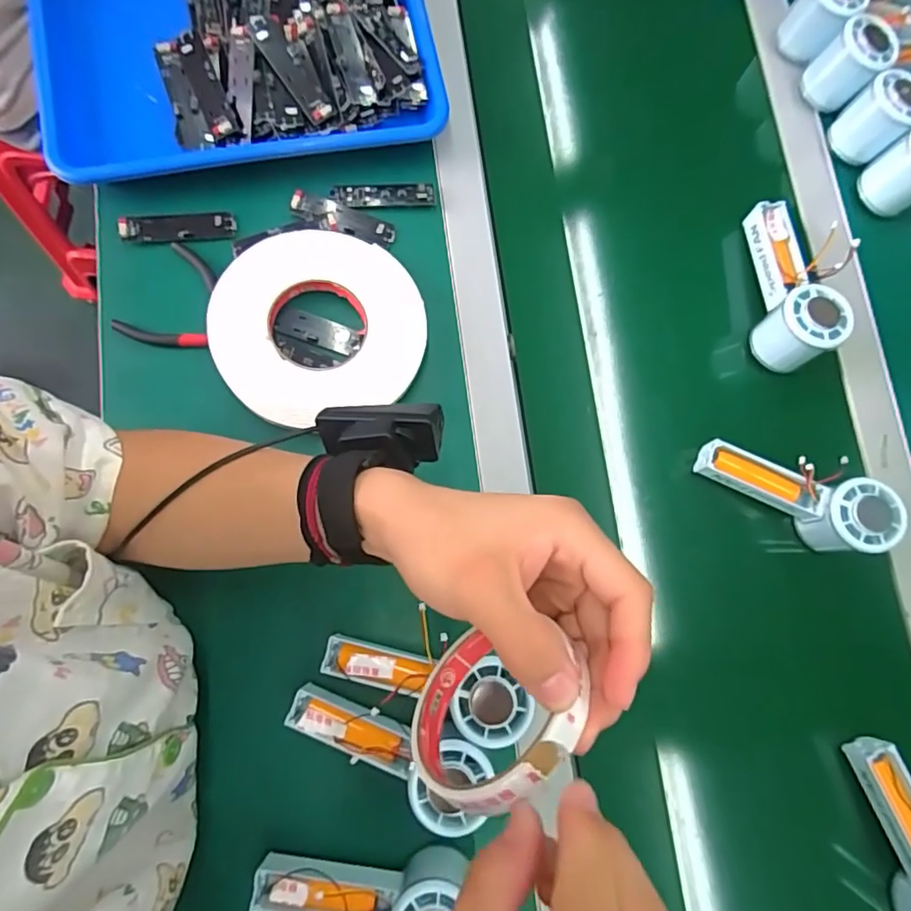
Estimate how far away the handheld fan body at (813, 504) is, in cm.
46.4
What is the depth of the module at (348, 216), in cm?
48.8
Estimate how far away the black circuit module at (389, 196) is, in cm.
50.2
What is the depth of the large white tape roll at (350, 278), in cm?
45.8
